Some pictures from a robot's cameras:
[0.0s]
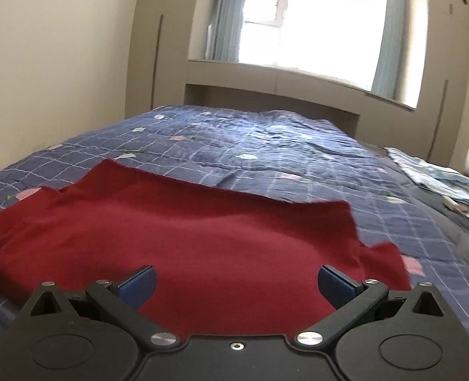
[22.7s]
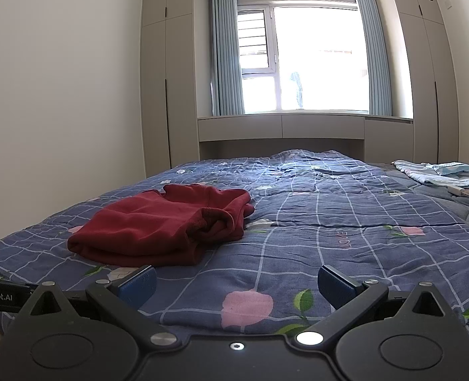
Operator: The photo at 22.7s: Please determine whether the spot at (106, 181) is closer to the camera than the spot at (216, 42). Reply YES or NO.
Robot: YES.
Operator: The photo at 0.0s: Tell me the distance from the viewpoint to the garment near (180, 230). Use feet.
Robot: Approximately 0.9 feet.
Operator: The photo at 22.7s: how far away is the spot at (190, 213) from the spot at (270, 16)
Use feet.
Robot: Approximately 9.3 feet.
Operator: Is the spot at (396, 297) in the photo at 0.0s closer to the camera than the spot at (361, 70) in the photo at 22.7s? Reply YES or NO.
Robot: YES.
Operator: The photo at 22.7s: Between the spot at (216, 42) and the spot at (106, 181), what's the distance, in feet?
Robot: Approximately 5.9 feet.
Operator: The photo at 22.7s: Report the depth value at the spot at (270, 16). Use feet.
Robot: Approximately 7.7 feet.
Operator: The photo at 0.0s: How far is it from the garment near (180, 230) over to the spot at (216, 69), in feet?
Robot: Approximately 5.9 feet.
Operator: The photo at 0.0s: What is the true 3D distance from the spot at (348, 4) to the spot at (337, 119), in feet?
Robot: Approximately 4.5 feet.
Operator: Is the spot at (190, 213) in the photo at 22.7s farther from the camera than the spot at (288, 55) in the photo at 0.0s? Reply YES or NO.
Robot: NO.
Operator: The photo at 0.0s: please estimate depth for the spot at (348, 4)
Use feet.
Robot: Approximately 5.9 feet.
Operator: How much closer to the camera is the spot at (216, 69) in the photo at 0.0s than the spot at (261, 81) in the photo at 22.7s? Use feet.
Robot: 2.3 feet.
